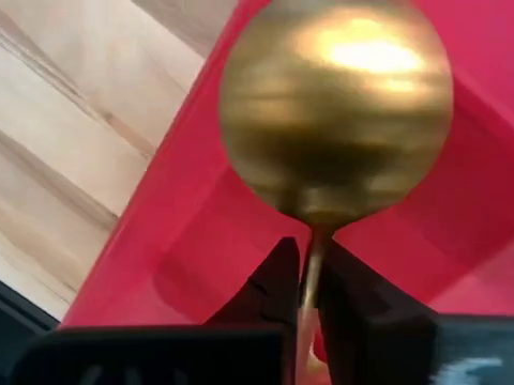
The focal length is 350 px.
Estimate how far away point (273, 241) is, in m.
0.158
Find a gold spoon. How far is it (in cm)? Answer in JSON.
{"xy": [336, 99], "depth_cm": 6.5}
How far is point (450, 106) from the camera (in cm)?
7.1
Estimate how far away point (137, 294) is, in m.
0.187
